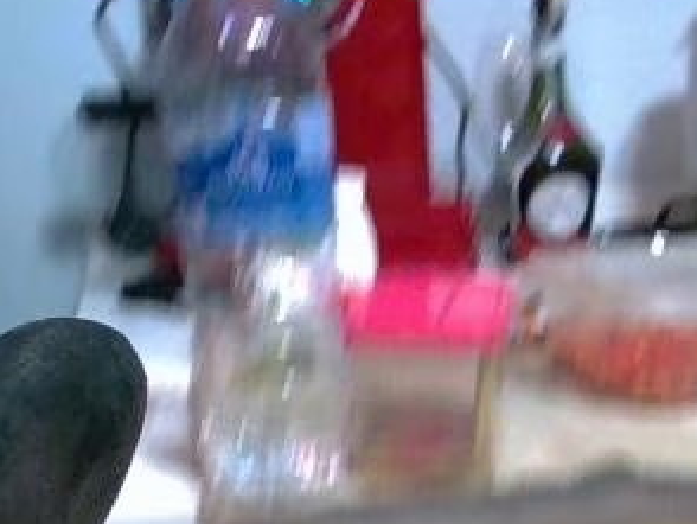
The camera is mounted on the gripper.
how far apart the point at (x=195, y=32) and the point at (x=544, y=247)
Measure in millimetres. No need to be exact.
557 millimetres
how far away is the point at (x=544, y=247) from the camera in this shot
Measure in millimetres. No need to be exact.
854 millimetres
In the actual world, the point at (x=323, y=461) is how far from the point at (x=565, y=117)? Measure in millimetres. No need to be exact.
590 millimetres
The point at (x=565, y=117) or the point at (x=235, y=169): which one is nearer the camera?
the point at (x=235, y=169)
